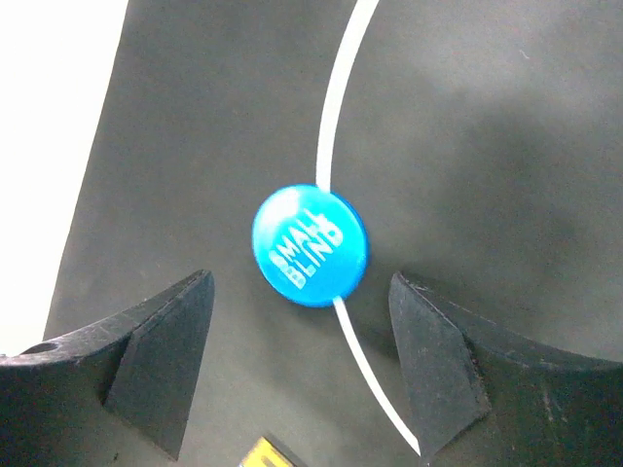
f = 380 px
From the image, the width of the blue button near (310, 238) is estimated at 5.1 cm.
